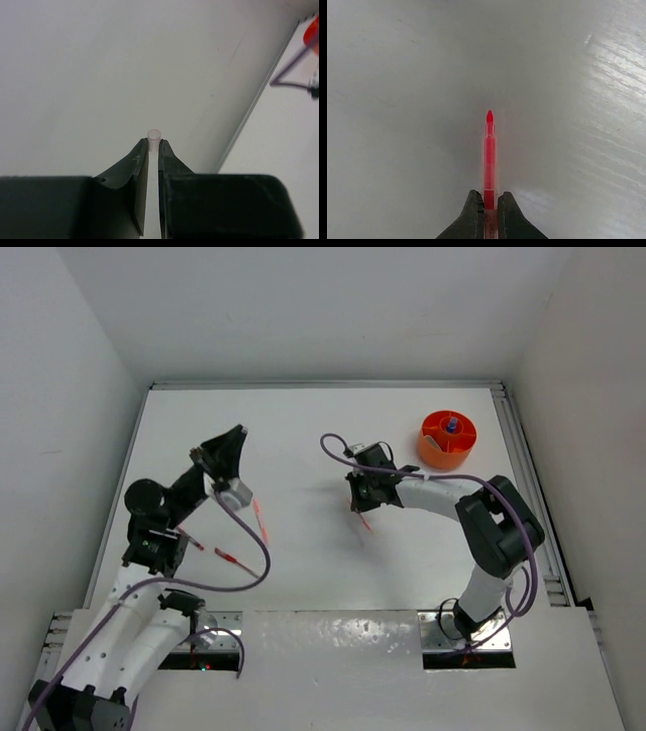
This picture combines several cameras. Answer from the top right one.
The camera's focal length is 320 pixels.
Is the red pen near [489, 159] farther from the camera than the surface at [350, 154]?
(A) No
(B) Yes
Answer:
(A) No
In terms of depth, which comes first from the camera: the surface at [384, 134] or the surface at [488, 161]?
(A) the surface at [488, 161]
(B) the surface at [384, 134]
Answer:
(A) the surface at [488, 161]
Depth reading at the surface at [439, 153]?
(A) 0.322 metres
(B) 0.171 metres
Answer:
(B) 0.171 metres
depth from camera for the surface at [384, 55]
(A) 0.165 metres
(B) 0.047 metres
(C) 0.088 metres
(D) 0.308 metres
Answer:
(A) 0.165 metres
Depth of the surface at [641, 181] from the viewer?
(A) 0.310 metres
(B) 0.151 metres
(C) 0.074 metres
Answer:
(B) 0.151 metres
Camera-to-surface at [594, 82] range?
(A) 0.078 metres
(B) 0.146 metres
Answer:
(B) 0.146 metres
Calculate the distance from the red pen near [489, 159] to the surface at [488, 161]. (Unit: metres)
Answer:
0.001 metres
